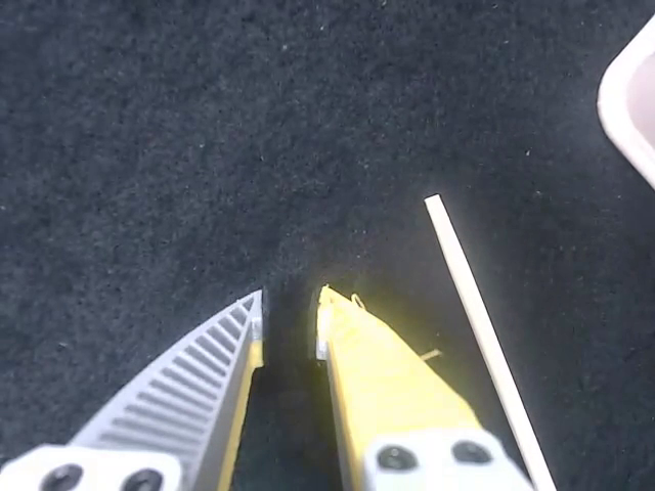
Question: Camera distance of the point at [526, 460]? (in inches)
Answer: 5.7 inches

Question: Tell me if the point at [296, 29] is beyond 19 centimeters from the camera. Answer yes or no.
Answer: no

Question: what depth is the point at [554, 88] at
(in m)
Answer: 0.152 meters

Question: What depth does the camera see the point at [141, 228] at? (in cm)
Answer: 13.0 centimeters

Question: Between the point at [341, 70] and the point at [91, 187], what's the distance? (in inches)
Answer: 3.1 inches

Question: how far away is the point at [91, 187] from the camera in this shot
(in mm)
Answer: 128 millimeters

